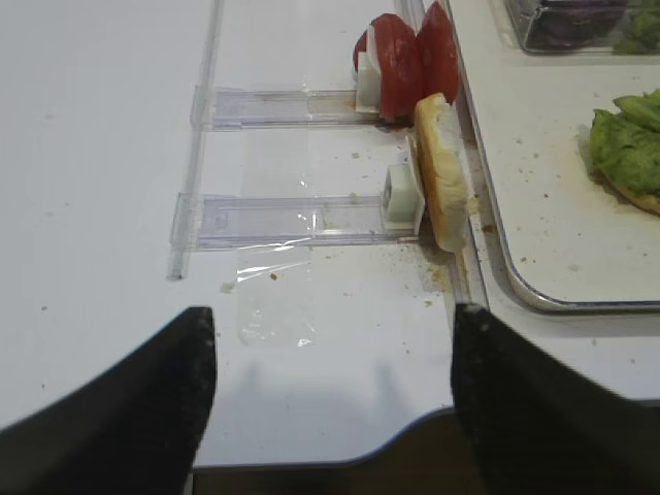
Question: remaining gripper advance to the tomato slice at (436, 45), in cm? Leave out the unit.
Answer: 25.7

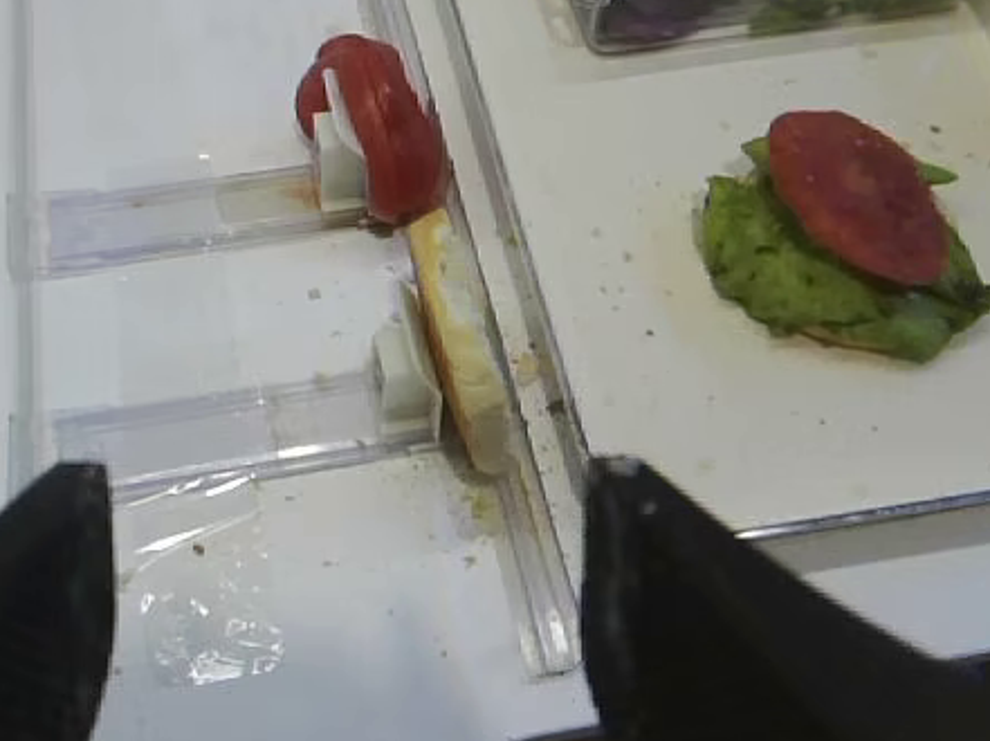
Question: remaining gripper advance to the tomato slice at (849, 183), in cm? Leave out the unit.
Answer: 29.0

